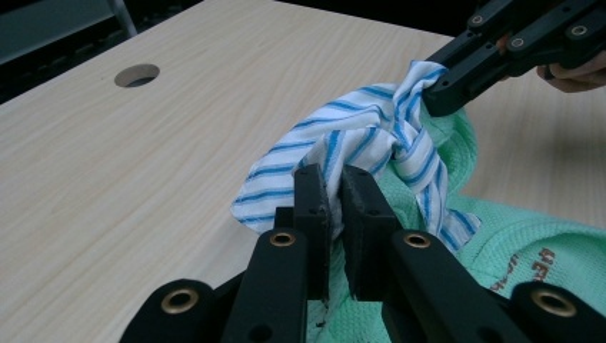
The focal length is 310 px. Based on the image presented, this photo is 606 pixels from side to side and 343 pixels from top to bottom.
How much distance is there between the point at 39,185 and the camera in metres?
0.25

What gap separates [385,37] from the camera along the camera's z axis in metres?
0.39

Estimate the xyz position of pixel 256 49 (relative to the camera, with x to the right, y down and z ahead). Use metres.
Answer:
(-0.057, -0.151, 0.381)

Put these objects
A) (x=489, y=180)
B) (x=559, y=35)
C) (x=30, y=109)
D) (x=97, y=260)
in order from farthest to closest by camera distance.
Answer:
(x=30, y=109) > (x=489, y=180) > (x=97, y=260) > (x=559, y=35)

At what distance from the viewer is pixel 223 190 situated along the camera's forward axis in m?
0.24

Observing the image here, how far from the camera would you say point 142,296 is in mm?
187

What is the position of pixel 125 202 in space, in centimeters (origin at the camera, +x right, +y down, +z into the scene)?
(-13.5, 2.3, 23.4)

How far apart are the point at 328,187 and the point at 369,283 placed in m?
0.04

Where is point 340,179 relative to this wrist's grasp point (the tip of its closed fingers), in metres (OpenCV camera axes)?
(0.004, -0.005, 0.001)

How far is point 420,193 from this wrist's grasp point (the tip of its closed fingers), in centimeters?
4.5

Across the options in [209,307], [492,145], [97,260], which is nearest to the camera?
[209,307]

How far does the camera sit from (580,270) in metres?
0.18

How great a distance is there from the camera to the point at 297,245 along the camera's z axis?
0.07 meters

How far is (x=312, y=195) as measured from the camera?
0.09 meters

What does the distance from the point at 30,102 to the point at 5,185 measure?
124mm

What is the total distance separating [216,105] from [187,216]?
0.432 feet

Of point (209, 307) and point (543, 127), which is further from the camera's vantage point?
point (543, 127)

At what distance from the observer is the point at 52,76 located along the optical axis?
1608mm

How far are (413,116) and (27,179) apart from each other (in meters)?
0.30

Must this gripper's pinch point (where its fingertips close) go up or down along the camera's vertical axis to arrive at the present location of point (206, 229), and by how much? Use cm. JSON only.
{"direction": "down", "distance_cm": 3.3}

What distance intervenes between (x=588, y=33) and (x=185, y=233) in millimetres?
244

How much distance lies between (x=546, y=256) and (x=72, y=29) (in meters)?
1.85

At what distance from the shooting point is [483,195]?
0.23 m

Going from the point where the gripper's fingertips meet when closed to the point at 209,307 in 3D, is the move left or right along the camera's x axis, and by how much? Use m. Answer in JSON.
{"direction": "left", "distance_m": 0.027}

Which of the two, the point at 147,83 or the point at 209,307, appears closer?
the point at 209,307

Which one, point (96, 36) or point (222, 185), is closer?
point (222, 185)

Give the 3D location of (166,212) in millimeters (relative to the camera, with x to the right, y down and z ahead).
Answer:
(-100, 30, 226)
